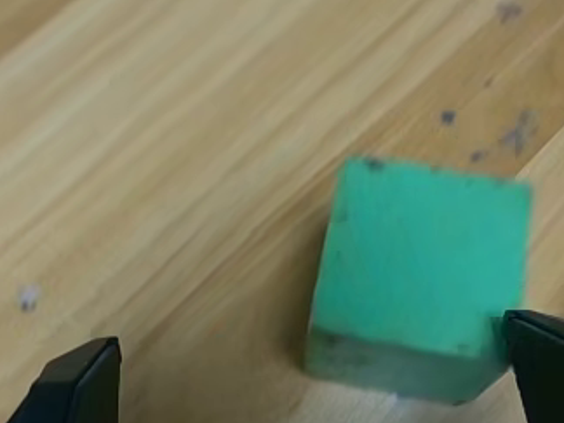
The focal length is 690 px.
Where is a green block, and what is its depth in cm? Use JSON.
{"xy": [422, 272], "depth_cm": 13.2}
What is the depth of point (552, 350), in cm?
10.6
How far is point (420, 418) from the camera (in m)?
0.16
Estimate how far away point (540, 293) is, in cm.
17.3
